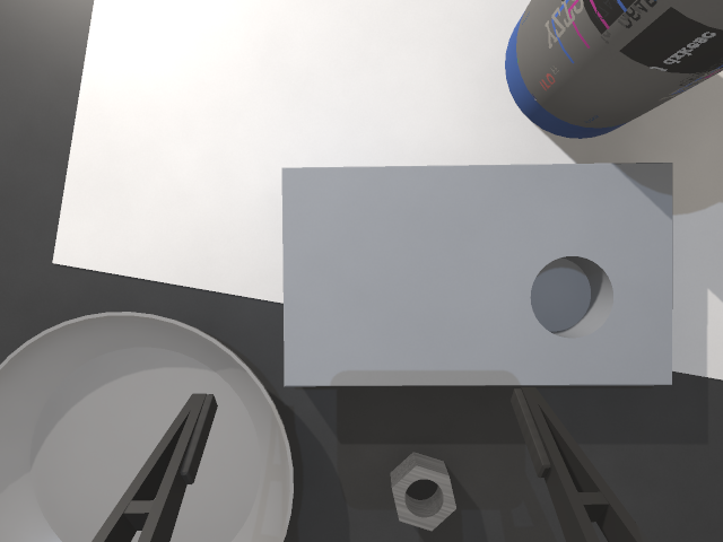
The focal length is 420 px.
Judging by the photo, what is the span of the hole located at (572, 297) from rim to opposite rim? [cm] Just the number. 3.4
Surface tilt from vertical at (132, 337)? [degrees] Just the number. 57
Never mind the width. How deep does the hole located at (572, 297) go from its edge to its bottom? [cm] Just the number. 1.8
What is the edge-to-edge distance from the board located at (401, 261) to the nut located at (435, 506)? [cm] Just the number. 3.7
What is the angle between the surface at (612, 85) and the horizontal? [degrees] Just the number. 90
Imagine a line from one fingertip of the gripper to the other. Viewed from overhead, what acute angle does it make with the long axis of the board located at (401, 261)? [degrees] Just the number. 1
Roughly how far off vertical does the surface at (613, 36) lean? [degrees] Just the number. 0
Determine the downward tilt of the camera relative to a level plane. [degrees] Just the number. 89
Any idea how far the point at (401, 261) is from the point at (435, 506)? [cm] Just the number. 11.2
